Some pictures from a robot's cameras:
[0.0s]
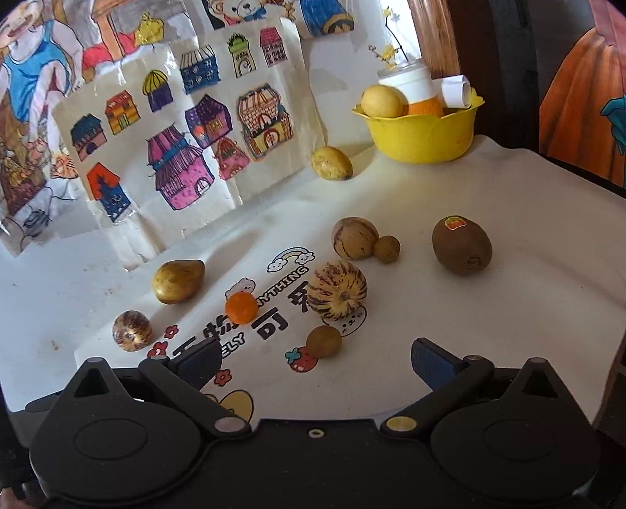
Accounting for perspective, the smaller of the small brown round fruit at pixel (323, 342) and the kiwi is the small brown round fruit.
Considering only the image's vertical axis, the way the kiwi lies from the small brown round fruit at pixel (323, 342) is up.
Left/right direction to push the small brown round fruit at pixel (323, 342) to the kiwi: right.
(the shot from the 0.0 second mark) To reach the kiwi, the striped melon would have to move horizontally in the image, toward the right.
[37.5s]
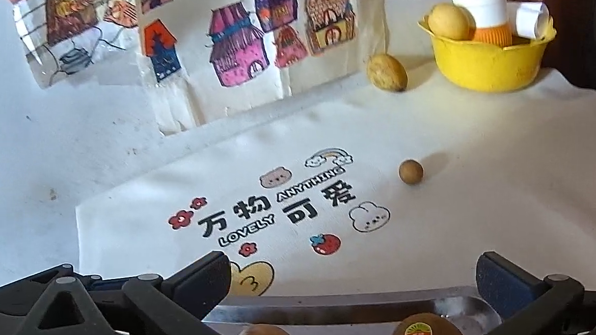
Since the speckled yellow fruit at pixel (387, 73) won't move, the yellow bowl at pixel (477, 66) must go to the left in the image to meet it.
